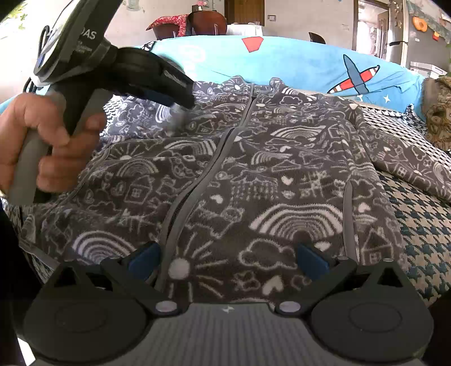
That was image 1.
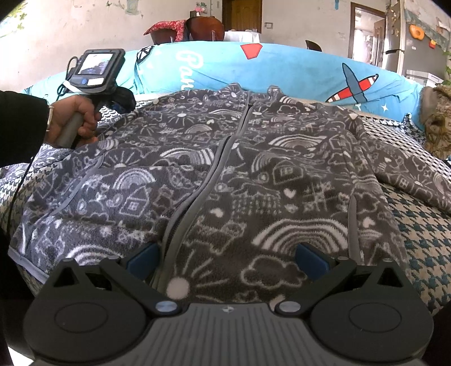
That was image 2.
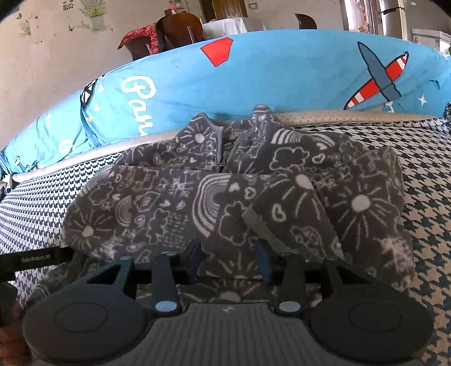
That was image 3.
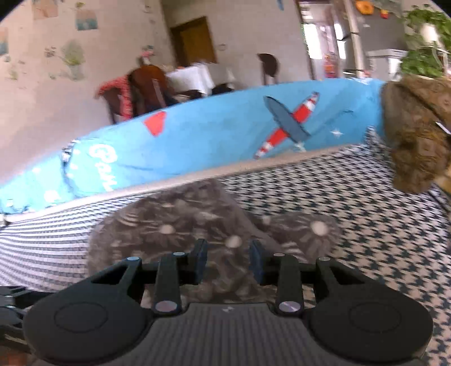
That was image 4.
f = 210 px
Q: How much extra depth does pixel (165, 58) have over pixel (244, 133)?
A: approx. 2080 millimeters
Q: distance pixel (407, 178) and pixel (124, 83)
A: approx. 1741 millimeters
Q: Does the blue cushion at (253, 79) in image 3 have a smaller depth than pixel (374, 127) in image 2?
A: yes
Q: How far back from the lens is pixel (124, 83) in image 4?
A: approx. 1317 millimeters
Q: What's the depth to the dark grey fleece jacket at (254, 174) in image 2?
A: approx. 214 millimeters
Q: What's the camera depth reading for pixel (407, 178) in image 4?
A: approx. 243 millimeters
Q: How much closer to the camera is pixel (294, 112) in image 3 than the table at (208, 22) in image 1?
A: 842 millimeters
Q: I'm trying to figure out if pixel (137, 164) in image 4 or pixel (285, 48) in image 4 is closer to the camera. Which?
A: pixel (137, 164) in image 4
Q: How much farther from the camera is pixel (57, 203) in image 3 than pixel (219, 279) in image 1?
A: 192 millimeters
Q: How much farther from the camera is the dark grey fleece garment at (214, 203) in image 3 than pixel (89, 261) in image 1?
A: 72 millimeters
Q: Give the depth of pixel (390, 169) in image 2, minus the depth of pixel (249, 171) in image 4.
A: -200 millimeters
